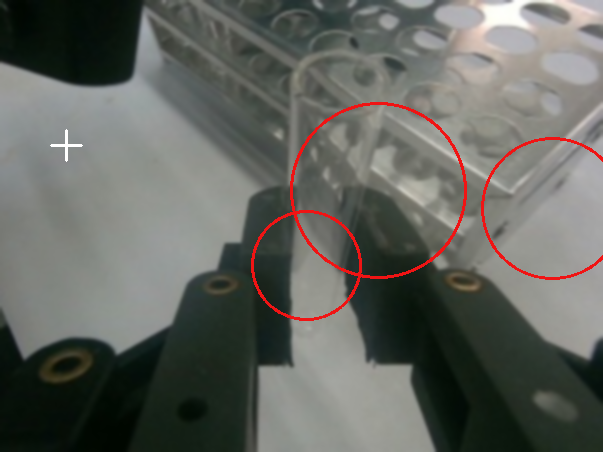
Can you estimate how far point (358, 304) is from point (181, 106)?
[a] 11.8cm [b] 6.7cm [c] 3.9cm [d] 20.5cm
d

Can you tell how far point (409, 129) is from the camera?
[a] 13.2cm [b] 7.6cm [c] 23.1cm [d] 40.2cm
a

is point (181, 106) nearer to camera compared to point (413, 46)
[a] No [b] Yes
a

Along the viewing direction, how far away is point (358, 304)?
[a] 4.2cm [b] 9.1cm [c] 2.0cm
b

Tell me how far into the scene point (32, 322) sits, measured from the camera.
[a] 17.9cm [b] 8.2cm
a

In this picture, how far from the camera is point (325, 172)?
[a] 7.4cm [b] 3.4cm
a

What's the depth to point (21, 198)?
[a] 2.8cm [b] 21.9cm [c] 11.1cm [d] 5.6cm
b

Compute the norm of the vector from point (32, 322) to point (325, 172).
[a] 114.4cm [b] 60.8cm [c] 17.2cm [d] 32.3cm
c

